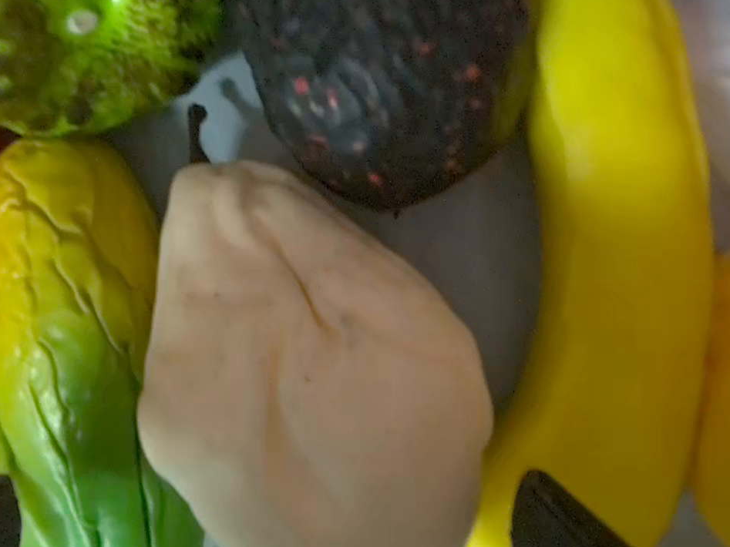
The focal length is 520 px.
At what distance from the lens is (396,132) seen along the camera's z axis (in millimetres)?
91

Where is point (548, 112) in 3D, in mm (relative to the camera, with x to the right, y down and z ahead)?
(35, -30, 110)

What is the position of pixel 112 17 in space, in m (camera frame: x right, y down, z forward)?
(-0.050, -0.047, 0.091)

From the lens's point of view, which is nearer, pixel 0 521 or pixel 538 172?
pixel 0 521

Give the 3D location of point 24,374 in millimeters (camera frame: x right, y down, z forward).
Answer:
(-73, 20, 101)

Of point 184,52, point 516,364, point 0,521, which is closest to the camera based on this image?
point 0,521

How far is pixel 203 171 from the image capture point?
10.8 cm

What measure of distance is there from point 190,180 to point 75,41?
1.37 inches

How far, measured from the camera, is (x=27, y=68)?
0.088 m

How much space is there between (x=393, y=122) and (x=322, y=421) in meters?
0.051

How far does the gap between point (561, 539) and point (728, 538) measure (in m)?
0.042

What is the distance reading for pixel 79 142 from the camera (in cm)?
11.2

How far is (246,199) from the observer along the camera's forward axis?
0.104m

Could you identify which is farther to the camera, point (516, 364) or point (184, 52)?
point (516, 364)

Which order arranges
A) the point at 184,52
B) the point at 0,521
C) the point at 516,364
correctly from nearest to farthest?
the point at 0,521 → the point at 184,52 → the point at 516,364

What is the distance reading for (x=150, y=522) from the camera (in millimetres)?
116

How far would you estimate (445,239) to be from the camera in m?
0.138

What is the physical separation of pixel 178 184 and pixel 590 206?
0.275 feet

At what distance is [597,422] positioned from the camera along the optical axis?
11.4cm

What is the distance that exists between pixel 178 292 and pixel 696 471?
10.6 centimetres

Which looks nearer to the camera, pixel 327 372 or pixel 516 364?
pixel 327 372

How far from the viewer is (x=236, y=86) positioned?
0.447 feet
